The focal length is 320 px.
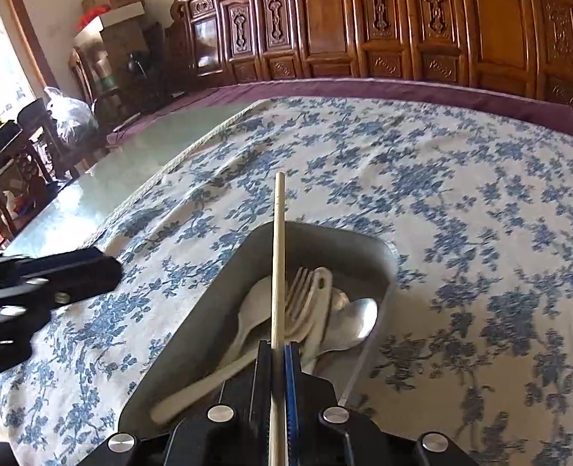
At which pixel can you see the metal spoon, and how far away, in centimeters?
(357, 312), 22.1 centimeters

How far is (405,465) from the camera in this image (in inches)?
2.31

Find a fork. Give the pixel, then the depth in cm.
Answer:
(299, 287), 25.7 cm

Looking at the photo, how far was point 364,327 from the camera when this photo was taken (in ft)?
0.688

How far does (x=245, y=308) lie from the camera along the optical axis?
0.248m

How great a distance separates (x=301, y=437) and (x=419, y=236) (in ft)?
0.848

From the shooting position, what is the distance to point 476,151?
1.277ft

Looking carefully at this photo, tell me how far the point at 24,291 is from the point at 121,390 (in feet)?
0.586

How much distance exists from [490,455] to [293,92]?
1.226 metres

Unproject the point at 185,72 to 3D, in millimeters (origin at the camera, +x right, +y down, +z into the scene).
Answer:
(-591, -985, 1677)

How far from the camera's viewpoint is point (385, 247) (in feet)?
0.710

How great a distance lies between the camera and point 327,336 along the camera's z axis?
22.6cm

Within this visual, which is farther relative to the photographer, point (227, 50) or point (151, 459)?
point (227, 50)

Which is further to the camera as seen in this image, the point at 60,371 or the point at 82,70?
the point at 82,70

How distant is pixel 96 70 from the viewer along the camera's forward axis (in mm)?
1499

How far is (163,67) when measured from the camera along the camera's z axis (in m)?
1.675

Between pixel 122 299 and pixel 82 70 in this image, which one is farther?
pixel 82 70

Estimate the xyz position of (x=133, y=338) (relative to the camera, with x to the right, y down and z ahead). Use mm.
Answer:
(-148, 99, 270)

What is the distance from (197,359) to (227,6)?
1.703 m

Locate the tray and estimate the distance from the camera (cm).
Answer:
(217,318), 23.3 cm

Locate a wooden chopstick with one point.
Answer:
(278, 245)
